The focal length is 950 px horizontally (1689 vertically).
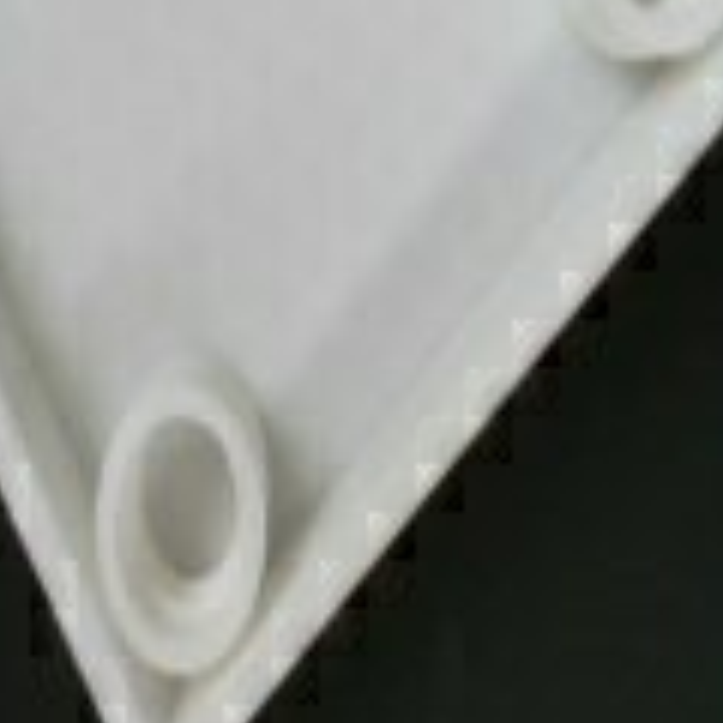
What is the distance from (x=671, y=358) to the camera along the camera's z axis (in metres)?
0.216

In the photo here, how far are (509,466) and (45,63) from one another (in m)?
0.112

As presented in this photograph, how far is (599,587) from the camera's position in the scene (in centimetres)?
21.8

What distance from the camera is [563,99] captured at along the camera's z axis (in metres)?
0.207

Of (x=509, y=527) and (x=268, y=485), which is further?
(x=509, y=527)

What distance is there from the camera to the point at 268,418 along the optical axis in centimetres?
20.7

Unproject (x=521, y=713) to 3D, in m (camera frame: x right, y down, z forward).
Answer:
(0.036, 0.045, 0.219)

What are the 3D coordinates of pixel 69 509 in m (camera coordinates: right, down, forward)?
(-0.058, 0.017, 0.186)

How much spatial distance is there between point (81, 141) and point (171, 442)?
0.041 m

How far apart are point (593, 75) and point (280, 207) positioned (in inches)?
2.69

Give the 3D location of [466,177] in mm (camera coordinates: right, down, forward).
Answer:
(22, -22, 207)

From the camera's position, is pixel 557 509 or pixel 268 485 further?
pixel 557 509

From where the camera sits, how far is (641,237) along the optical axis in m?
0.213

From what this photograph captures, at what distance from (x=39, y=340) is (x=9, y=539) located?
0.026 m

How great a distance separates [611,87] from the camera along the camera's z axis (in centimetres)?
20.7

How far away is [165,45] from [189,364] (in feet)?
0.126

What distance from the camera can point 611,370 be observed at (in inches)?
8.45

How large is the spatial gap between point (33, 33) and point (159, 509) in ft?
0.207

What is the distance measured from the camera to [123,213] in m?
0.200

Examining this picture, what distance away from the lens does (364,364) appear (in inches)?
8.19
